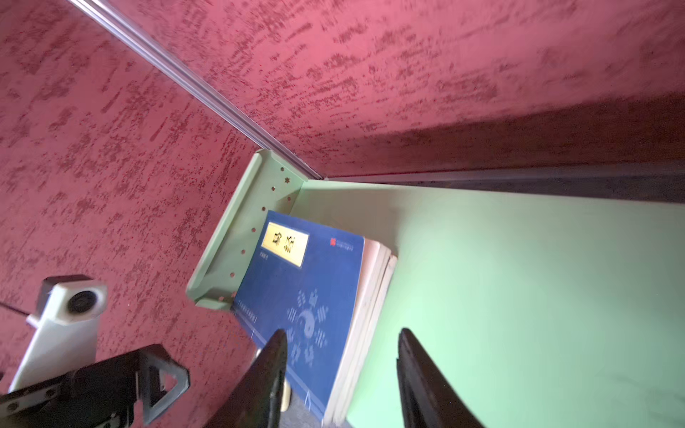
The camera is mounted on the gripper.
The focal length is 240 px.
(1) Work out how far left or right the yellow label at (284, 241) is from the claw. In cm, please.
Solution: left by 6.6 centimeters
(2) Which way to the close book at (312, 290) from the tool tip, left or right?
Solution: left
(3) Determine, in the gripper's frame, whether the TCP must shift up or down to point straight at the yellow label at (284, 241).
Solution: down
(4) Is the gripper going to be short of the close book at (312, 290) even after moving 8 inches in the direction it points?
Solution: no
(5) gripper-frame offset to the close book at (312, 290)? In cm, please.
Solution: left by 2.6 centimeters, down by 7.5 centimeters, forward by 10.7 centimeters
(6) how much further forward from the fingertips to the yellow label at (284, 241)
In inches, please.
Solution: 6.8 inches
